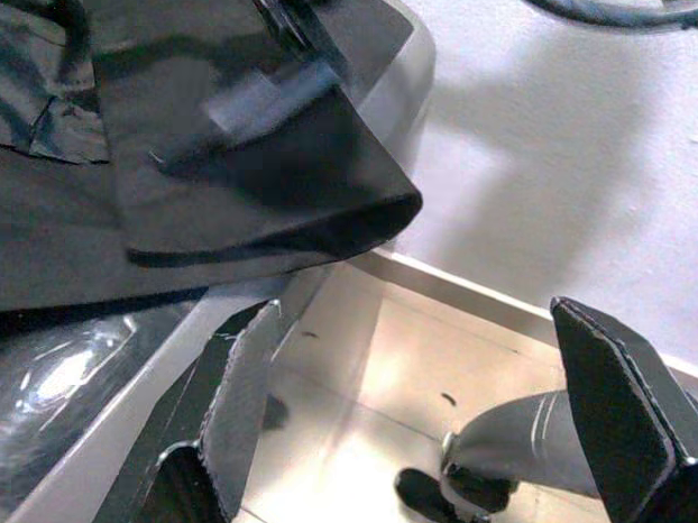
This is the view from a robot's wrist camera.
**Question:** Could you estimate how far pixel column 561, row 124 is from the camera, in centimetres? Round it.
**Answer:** About 62cm.

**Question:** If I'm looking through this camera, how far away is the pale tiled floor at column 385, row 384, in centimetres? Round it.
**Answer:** About 90cm.

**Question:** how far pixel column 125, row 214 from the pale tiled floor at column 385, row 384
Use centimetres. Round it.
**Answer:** About 79cm.

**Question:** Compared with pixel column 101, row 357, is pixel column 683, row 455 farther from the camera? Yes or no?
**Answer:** No.

